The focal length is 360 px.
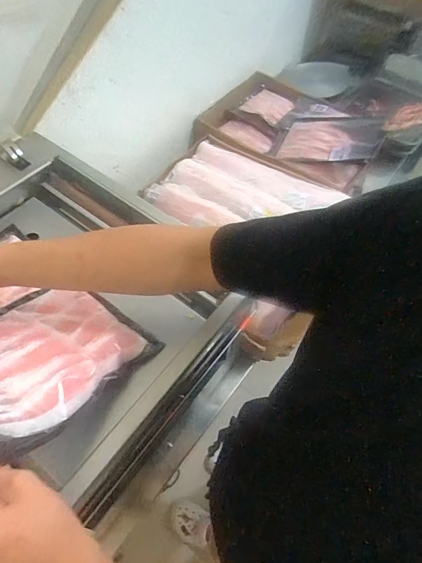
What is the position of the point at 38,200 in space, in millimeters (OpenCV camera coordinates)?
(-316, -149, 663)

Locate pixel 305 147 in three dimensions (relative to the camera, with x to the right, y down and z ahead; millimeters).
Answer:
(282, -402, 1088)

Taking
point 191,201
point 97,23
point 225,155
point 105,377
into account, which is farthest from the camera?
point 225,155

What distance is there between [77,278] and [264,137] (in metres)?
0.958

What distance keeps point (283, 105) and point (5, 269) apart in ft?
3.569

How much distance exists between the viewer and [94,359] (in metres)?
0.478

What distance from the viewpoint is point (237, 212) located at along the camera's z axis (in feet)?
3.242

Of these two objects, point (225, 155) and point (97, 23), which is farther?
point (225, 155)

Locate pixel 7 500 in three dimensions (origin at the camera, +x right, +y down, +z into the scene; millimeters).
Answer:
(-164, 176, 291)

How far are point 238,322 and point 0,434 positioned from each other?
1.237ft

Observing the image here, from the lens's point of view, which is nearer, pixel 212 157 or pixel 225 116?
pixel 212 157

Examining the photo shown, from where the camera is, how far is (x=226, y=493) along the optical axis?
1.726ft

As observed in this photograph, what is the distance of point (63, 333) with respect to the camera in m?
0.483

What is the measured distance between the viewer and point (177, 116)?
118.6 centimetres

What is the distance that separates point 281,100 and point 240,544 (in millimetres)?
1234

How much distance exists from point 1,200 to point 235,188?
60.2 centimetres

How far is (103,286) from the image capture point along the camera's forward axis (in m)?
0.452

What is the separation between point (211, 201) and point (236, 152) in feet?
0.715

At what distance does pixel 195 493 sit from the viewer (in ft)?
4.479

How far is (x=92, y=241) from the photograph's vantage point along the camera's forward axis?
0.425 meters

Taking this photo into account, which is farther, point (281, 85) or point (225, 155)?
point (281, 85)

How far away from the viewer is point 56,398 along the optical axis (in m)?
0.428

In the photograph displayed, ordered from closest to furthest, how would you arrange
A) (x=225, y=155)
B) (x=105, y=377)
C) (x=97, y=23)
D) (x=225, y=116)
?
(x=97, y=23), (x=105, y=377), (x=225, y=155), (x=225, y=116)
